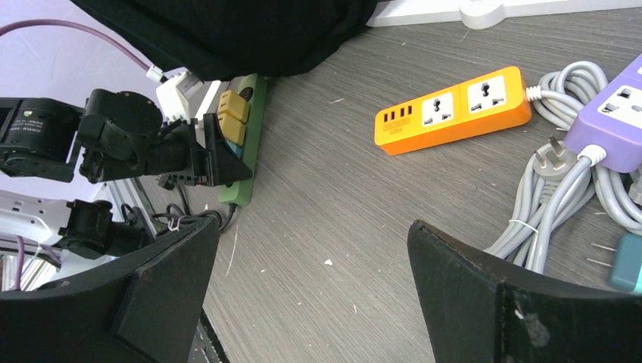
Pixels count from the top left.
Which way would a fan aimed from the yellow plug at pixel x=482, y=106 at the purple power strip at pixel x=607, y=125 push the air, right or left as seen by the camera? right
If the arm was aimed at the purple power strip but stopped at the yellow plug, on which side of its target did it miss, right or left? left
